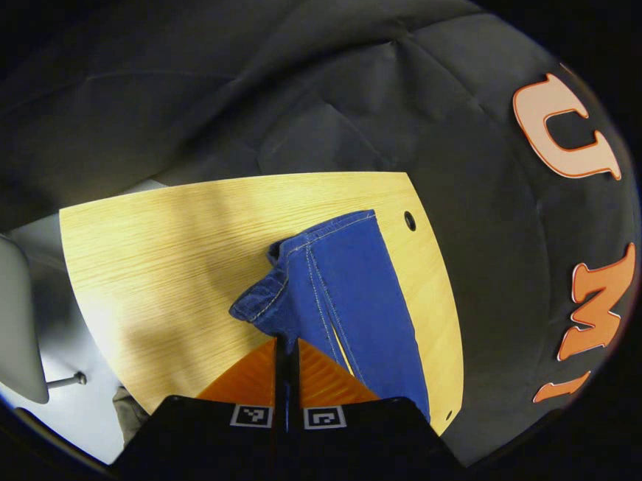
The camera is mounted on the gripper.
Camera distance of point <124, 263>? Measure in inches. approx. 7.1in
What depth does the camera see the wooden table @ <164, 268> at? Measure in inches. approx. 8.2in
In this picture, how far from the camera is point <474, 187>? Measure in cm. approx. 52.3cm
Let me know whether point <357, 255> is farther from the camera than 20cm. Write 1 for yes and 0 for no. 1
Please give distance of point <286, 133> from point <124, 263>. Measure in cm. approx. 79.5cm
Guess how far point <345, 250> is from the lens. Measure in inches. approx. 15.5in
